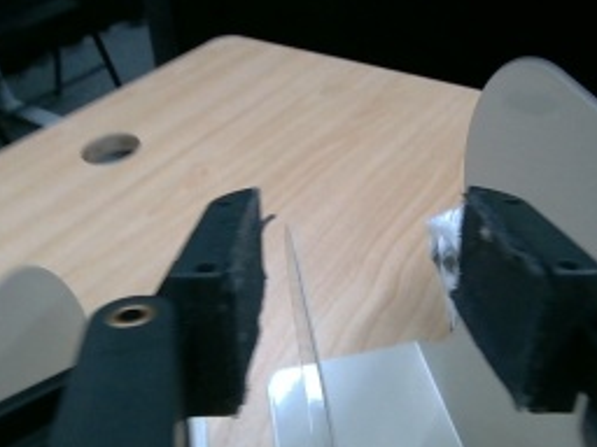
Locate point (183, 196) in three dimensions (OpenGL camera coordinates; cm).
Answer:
(-8.7, 2.0, -39.1)

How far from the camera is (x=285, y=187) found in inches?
15.35

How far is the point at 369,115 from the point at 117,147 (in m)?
0.225

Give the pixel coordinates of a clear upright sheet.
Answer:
[306,357]

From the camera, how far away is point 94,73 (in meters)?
2.116

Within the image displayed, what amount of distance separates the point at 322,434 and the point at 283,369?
43mm

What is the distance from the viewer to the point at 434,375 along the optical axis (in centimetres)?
25.5

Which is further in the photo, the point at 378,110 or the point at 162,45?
the point at 162,45

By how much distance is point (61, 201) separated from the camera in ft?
1.303

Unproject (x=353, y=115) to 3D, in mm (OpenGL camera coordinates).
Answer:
(51, 99, -467)

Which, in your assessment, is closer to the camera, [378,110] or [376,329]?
[376,329]

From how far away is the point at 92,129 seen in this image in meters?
0.480

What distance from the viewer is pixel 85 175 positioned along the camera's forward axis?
423mm

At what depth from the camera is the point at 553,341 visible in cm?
7.5

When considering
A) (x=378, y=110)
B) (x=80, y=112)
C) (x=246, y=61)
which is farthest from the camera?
(x=246, y=61)

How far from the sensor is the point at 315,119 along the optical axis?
1.523 feet

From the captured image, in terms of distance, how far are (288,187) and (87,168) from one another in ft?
0.564

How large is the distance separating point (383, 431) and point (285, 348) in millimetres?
70
